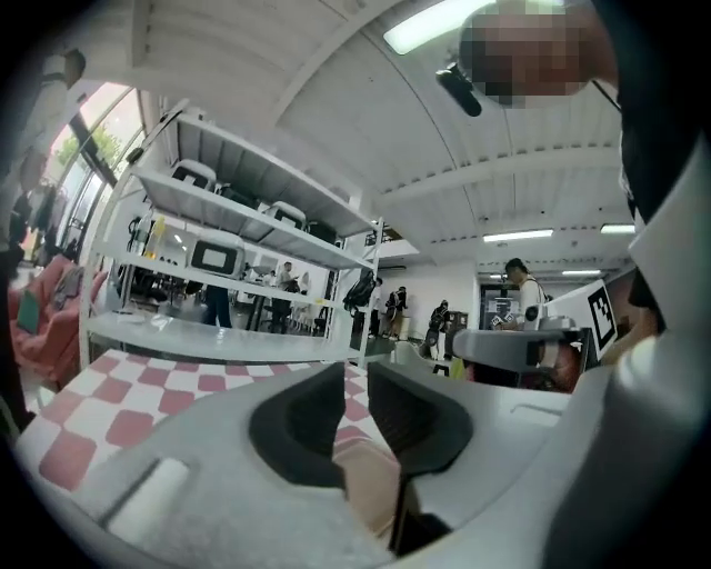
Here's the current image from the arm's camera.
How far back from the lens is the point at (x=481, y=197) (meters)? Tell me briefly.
The scene depth at the point at (x=481, y=197) is 2.39 m.
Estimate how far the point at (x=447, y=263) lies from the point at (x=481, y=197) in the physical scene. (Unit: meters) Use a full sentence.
The estimated distance from the point at (x=447, y=263) to the point at (x=481, y=197) is 3.17 m.
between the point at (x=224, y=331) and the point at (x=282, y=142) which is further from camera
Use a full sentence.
Depth comparison of the point at (x=224, y=331) and the point at (x=282, y=142): the farther is the point at (x=282, y=142).
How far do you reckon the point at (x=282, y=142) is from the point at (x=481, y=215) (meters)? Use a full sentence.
The straight-line distance between the point at (x=282, y=142) and the point at (x=481, y=215) is 3.73 m.
